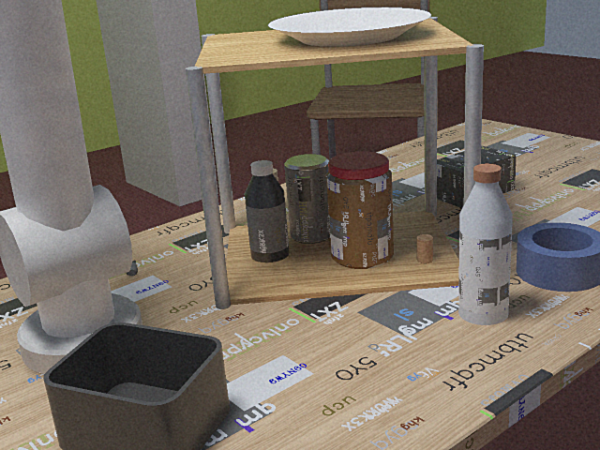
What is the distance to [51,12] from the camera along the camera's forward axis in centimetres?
74.2

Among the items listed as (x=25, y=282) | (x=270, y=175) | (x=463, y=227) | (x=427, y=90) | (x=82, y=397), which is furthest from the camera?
(x=427, y=90)

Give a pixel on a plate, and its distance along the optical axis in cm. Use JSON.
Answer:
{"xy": [350, 23], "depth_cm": 105.0}

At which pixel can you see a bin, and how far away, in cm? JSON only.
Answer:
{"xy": [140, 377], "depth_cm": 82.4}

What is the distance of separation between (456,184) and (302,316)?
0.423 metres

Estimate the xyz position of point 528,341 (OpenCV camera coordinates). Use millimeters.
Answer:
(259, 132, 858)

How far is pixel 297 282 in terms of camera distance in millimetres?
1017

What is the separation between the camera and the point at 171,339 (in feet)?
2.578

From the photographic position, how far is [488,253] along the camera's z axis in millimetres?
861

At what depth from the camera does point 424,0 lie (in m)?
2.836

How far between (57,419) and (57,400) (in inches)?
0.94

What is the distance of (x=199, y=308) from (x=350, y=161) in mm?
280

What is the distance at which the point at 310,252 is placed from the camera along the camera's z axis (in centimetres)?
110.3

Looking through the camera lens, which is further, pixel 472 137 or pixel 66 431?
pixel 472 137

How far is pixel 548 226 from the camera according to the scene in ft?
3.385

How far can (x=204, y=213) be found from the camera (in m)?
0.931

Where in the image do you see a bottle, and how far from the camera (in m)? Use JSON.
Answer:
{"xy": [266, 215], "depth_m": 1.053}

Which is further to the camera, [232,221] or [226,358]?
[232,221]

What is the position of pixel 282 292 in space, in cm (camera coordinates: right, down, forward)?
(-2.3, 8.9, 99.3)

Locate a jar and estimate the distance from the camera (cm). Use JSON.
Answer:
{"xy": [360, 209], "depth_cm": 100.1}

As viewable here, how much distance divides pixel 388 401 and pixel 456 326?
169 mm
